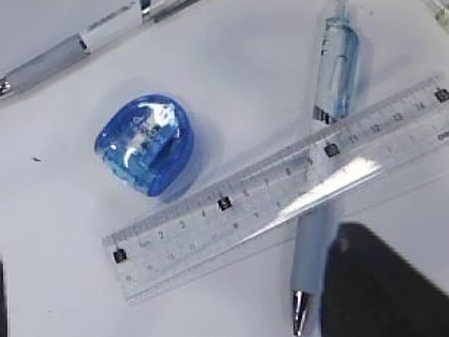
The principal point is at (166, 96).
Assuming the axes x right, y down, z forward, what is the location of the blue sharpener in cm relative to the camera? (-0.8, 2.1, 30.6)
